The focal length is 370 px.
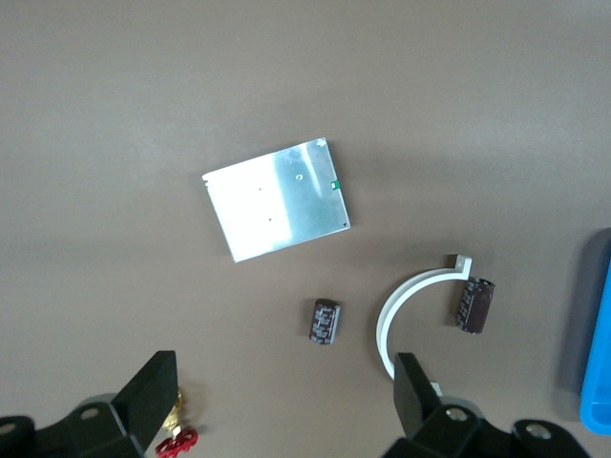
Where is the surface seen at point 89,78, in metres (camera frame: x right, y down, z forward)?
(-0.234, -0.165, 0.390)

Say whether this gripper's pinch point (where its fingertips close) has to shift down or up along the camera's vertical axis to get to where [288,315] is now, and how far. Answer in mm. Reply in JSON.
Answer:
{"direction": "down", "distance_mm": 38}

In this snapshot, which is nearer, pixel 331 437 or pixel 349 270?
pixel 349 270

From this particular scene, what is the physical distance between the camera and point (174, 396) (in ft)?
0.50

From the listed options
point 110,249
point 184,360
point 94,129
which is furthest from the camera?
point 184,360

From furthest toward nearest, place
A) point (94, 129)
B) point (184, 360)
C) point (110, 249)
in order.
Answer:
point (184, 360)
point (110, 249)
point (94, 129)

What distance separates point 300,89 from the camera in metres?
0.40

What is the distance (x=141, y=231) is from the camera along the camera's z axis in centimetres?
42.6

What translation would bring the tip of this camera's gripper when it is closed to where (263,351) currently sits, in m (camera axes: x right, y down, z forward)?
(-0.047, 0.086, 0.298)

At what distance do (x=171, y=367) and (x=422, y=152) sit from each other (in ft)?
1.17

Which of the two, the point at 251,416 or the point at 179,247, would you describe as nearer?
the point at 179,247

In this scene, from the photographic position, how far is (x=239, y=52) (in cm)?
38.9

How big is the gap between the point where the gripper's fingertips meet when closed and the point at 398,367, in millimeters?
51

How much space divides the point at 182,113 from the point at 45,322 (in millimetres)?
304

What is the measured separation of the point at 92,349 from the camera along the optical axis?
455 millimetres

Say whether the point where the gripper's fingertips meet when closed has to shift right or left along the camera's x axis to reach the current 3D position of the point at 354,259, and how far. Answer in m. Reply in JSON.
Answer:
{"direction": "right", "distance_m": 0.065}

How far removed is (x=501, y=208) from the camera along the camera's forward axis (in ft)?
1.41

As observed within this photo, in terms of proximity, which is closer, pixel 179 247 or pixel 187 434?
pixel 179 247

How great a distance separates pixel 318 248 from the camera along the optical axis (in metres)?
0.44

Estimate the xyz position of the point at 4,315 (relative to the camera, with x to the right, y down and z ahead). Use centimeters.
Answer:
(-36.7, 9.9, 44.2)

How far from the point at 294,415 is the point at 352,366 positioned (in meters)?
0.10

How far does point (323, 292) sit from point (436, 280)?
133mm

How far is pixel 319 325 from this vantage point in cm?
42.8

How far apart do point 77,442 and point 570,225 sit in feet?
1.67

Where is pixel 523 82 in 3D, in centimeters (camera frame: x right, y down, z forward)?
(23.6, -16.5, 40.2)

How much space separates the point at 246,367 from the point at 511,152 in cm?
40.8

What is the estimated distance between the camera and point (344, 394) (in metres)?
0.48
